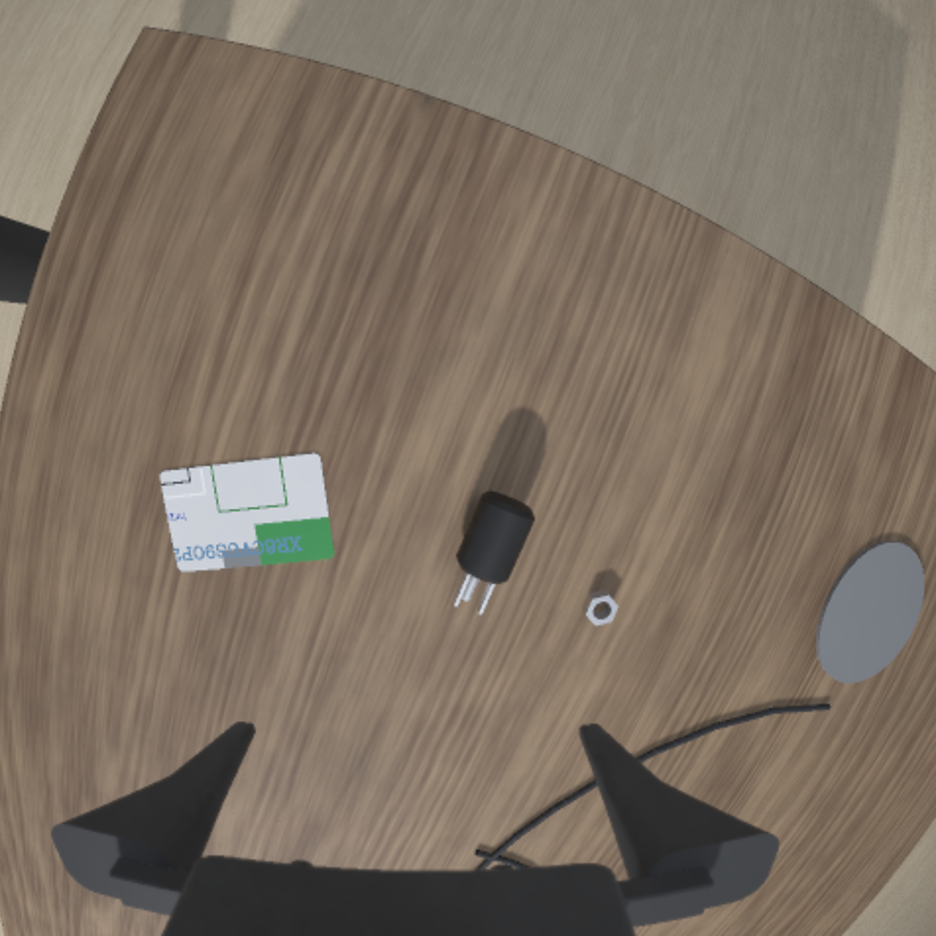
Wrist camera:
How would the gripper need to translate, in its own coordinates, for its tips to touch the card?
Estimate: 8.9 centimetres to the left, 3.1 centimetres up and 14.2 centimetres forward.
In the left-right direction, how far is the coaster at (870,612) from the fingers?
From here, 29.7 centimetres to the right.
does the charger fall within 18 centimetres of gripper tips
Write 1 for yes and 0 for no.
1
What is the depth gap between the gripper fingertips and the coaster, along the approach direction only?
16.2 centimetres or so.
What left-right and up-down translation of the end effector aligns it with pixel (347,181), leaving depth alone?
Slide 3.8 centimetres to the left and 19.5 centimetres up.
Along the hand's own axes, what displacement gets it to pixel (71,716)?
You'd move 22.7 centimetres to the left, 10.3 centimetres down and 13.9 centimetres forward.
